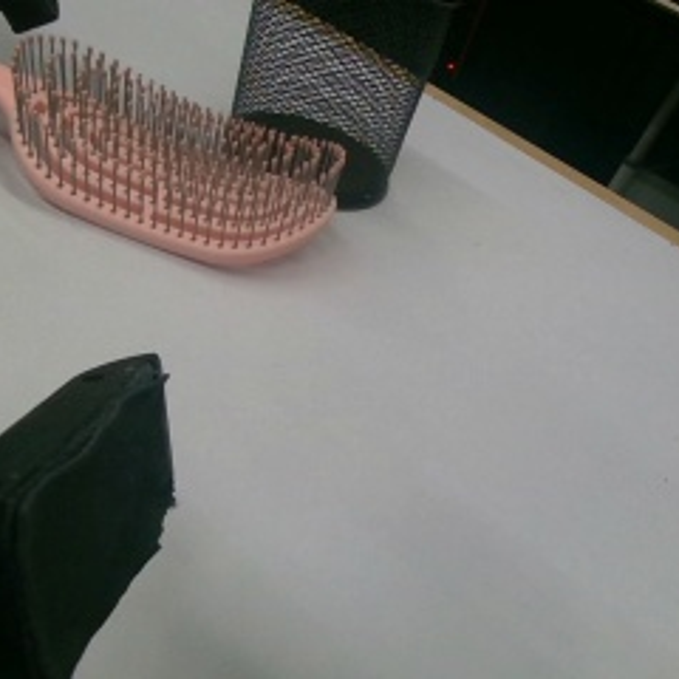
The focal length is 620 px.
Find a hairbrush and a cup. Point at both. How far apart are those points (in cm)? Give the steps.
Hairbrush: at (171, 171), depth ~ 22.3 cm
Cup: at (346, 86), depth ~ 25.5 cm
Difference across the image ~ 7.6 cm
Depth difference = 25.5 - 22.3 = 3.2 cm
Distance = sqrt(difference across the image**2 + depth difference**2) = sqrt(7.6**2 + 3.2**2) = 8.2 cm
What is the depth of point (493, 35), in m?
1.754
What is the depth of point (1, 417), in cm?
15.1
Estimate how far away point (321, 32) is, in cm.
24.2
